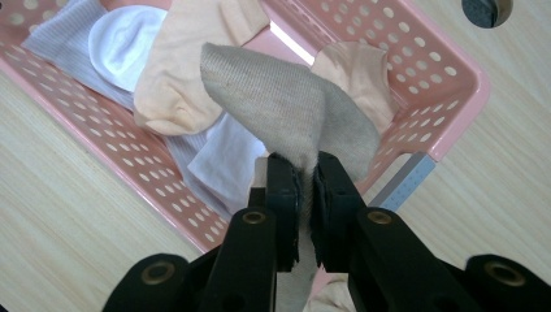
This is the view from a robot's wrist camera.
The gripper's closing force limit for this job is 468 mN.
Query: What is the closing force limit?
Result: The closing force limit is 468 mN.
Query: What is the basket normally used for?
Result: Storing or carrying small items
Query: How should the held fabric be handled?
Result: Grip it firmly enough that it doesn't slip, and lift it gently so it doesn't snag or drag other items along.
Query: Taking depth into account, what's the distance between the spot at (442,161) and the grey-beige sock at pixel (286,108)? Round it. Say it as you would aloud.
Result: twenty-four centimetres
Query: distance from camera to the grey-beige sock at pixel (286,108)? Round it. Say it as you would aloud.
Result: nine centimetres
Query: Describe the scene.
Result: A black two-fingered gripper is holding a piece of soft, grey-beige fabric that looks like a sock. Below it is a pink plastic basket with round holes, containing more white, pale and beige fabric items. The basket rests on a light surface with a wood-like grain.
